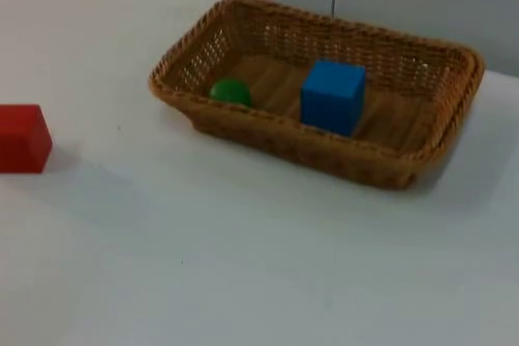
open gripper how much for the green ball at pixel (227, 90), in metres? 0.037 m wide.
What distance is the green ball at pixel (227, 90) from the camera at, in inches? Close to 23.9 in.
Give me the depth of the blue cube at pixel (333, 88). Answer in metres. Roughly 0.578 m.
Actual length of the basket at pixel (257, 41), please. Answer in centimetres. Looks like 29.5 cm.
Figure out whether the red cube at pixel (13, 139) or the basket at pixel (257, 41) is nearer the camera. Should be the red cube.
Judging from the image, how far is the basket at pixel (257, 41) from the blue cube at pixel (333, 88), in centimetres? 17.1 cm or so.
